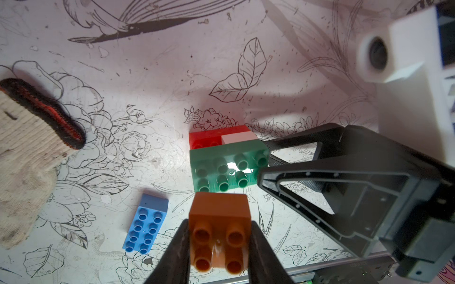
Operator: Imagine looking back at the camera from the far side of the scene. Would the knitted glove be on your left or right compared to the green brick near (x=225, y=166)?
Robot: Right
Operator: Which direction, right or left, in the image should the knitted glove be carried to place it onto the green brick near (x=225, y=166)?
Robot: Right
